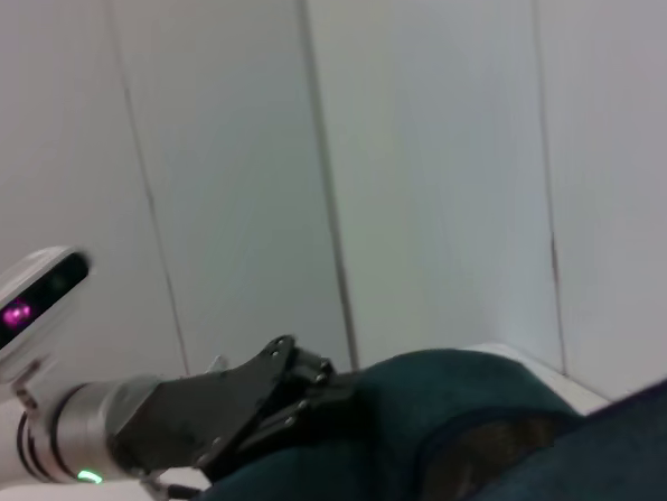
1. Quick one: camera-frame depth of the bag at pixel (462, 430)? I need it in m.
0.253
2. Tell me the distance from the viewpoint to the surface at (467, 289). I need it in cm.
87.8
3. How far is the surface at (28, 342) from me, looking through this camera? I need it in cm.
37.3
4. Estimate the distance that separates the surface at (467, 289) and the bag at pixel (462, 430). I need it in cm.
63.8
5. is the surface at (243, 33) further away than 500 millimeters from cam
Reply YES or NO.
YES
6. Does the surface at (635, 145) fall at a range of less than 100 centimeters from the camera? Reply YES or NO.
YES
